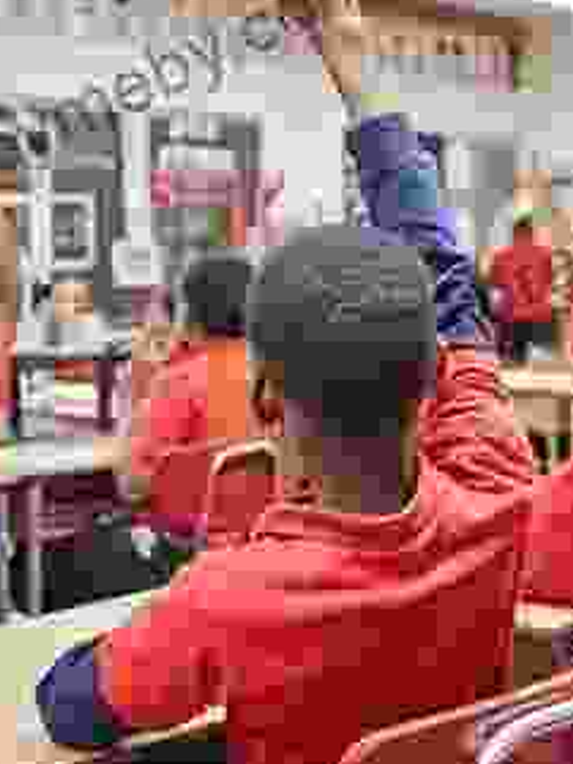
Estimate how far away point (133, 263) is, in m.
6.461
